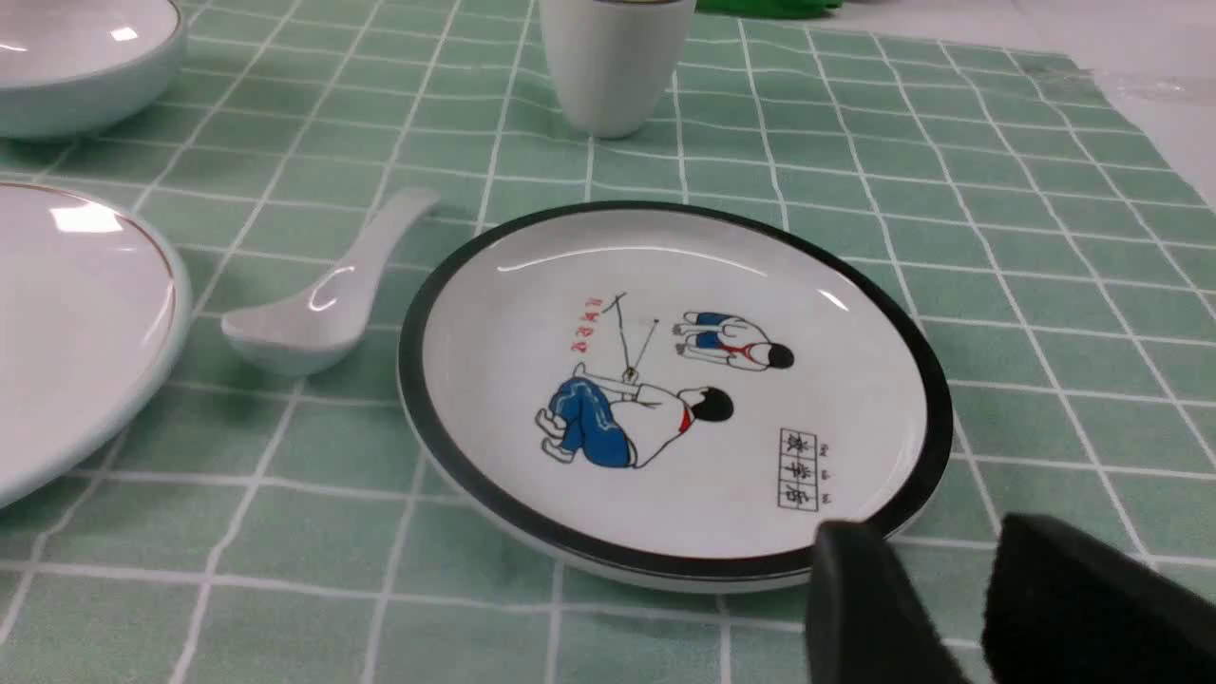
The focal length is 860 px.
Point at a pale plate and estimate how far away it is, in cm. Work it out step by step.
Pixel: (677, 497)
Edge pixels: (401, 343), (948, 452)
Size in pixels = sqrt((948 - 401)**2 + (452 - 343)**2) = 558 px
True size ~ 18.4 cm
Distance from the camera = focal length * true size / size in pixels = 860 * 18.4 / 558 = 28.4 cm
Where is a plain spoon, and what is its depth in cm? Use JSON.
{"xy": [293, 333], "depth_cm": 29.6}
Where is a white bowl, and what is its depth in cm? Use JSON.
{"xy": [90, 50], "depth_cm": 44.8}
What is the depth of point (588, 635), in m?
0.24
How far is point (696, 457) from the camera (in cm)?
28.6
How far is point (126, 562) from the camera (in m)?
0.24
